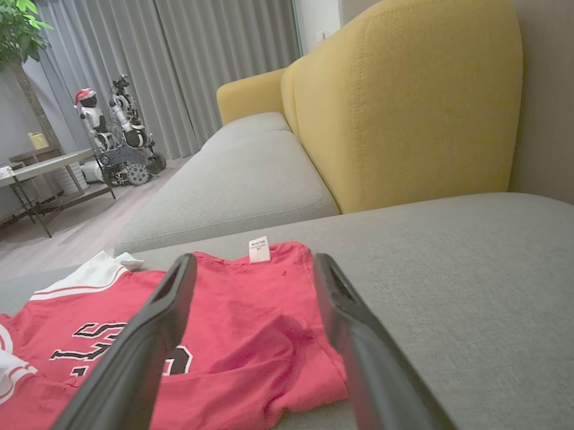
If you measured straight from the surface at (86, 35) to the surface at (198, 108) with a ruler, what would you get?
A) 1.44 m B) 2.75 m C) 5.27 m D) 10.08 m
A)
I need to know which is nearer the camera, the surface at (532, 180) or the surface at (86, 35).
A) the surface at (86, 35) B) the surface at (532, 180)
B)
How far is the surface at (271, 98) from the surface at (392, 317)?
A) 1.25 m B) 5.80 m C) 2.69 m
C)
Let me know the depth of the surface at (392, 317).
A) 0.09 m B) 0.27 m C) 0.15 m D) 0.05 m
B)
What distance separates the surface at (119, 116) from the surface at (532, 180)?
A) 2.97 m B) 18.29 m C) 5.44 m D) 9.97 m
A)
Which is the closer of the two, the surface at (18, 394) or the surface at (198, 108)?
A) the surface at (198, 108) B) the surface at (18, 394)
B)
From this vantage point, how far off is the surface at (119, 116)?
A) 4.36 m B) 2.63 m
B)
